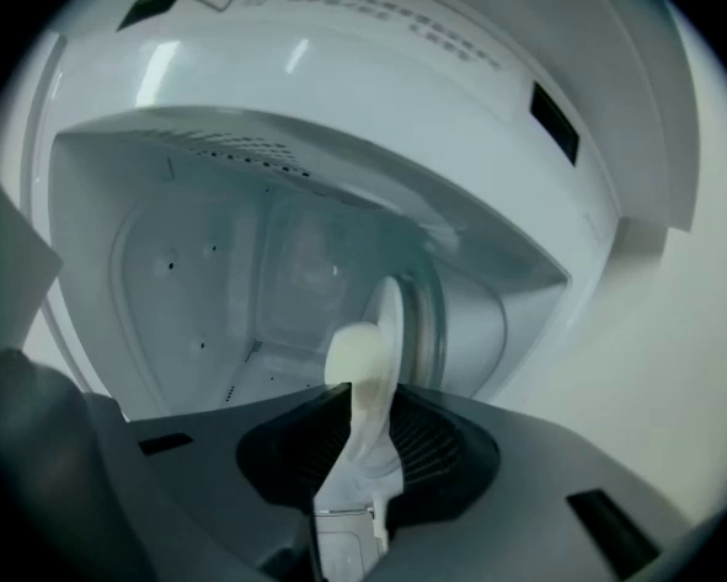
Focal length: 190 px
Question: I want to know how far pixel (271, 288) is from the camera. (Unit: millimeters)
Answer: 287 millimeters

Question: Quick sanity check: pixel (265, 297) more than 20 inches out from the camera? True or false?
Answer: false

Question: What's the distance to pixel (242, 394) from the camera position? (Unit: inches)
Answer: 9.1 inches

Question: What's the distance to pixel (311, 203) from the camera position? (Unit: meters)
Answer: 0.242 meters

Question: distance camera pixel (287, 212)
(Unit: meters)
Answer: 0.245 meters

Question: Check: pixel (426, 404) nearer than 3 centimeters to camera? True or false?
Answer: false

